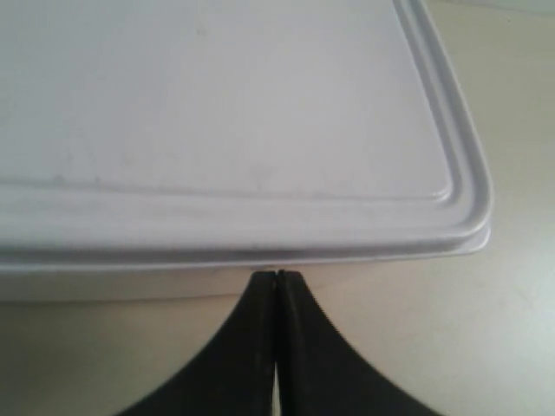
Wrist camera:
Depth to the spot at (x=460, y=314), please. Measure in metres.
~0.190 metres
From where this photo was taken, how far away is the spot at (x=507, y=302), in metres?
~0.204 metres
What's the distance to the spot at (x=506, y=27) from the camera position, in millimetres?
~332 millimetres
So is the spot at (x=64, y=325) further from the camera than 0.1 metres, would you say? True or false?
True
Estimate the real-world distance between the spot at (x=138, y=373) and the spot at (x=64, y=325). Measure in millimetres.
~27 millimetres
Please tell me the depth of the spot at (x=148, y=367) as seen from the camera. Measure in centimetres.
~13.3 centimetres
